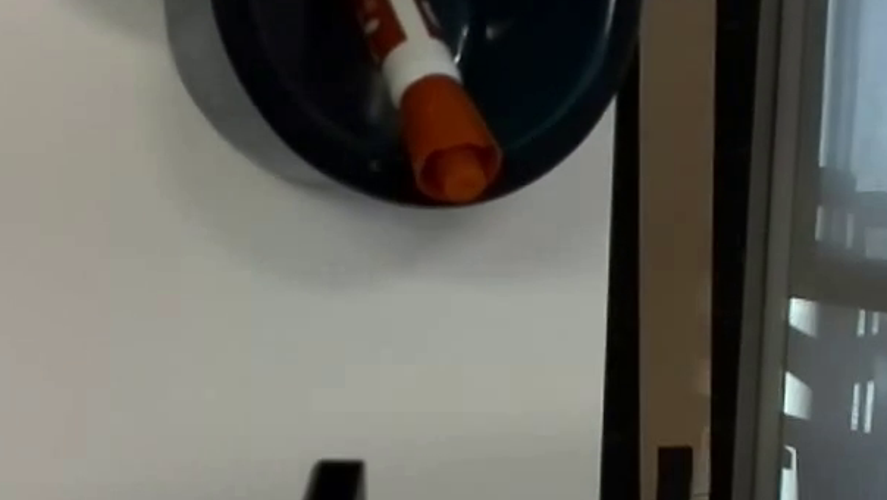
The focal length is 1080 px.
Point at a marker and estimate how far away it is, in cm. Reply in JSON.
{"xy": [455, 153], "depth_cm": 23.1}
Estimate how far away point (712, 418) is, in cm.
130.6
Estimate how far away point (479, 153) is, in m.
0.232
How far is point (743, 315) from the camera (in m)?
1.286
